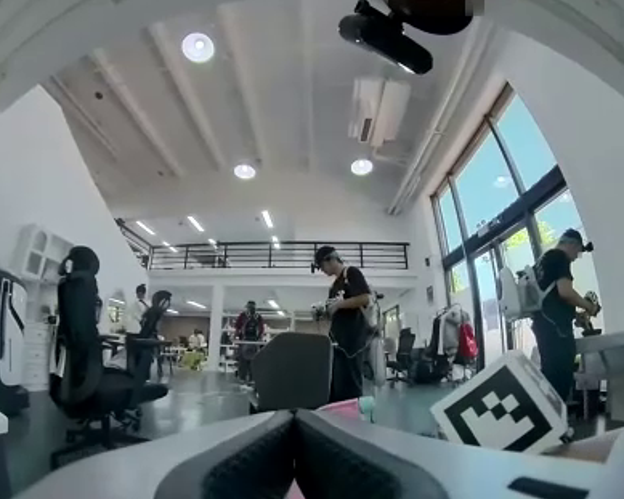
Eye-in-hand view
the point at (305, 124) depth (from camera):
5.52m
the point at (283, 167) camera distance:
6.82m
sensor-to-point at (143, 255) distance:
6.01m
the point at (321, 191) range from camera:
6.64m
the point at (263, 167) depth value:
6.75m
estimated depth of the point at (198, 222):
6.77m
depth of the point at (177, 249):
6.55m
